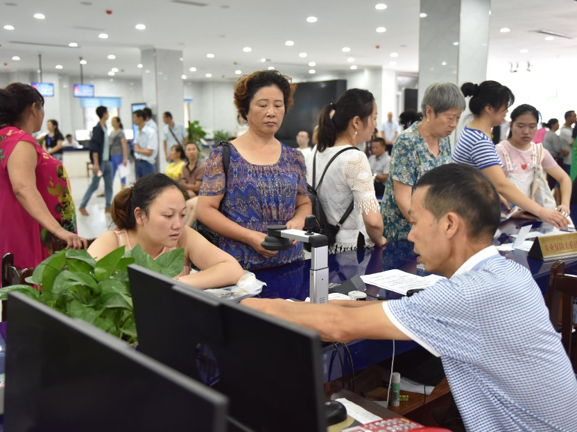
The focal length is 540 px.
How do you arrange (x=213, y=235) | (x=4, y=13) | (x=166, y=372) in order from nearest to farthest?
(x=166, y=372) → (x=213, y=235) → (x=4, y=13)

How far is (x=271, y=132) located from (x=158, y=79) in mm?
10684

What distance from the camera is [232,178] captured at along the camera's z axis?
2373 millimetres

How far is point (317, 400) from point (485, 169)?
258 centimetres

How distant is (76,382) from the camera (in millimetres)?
691

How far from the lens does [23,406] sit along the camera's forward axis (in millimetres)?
827

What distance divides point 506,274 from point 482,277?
63mm

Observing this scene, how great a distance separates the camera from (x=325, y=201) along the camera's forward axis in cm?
274

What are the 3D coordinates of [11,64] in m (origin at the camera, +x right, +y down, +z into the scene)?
(-8.18, -4.47, 16.21)

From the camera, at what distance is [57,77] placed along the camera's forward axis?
59.1 ft

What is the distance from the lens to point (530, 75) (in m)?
18.6

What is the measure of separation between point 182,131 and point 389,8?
4.55m

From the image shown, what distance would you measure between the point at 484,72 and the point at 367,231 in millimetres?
4894

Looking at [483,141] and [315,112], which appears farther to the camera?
[315,112]

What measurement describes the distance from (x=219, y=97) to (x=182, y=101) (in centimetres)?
1010

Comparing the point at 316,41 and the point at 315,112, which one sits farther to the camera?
the point at 315,112

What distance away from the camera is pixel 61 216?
9.45 feet

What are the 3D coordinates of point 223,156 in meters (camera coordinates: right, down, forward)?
(-0.28, -0.26, 2.39)

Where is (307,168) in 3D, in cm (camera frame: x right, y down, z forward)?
(10, -25, 286)

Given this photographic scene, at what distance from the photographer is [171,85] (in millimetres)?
12466

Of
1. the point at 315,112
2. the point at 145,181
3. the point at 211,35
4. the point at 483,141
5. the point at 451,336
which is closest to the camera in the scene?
the point at 451,336

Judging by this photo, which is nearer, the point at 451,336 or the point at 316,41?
the point at 451,336

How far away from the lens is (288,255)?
245 centimetres
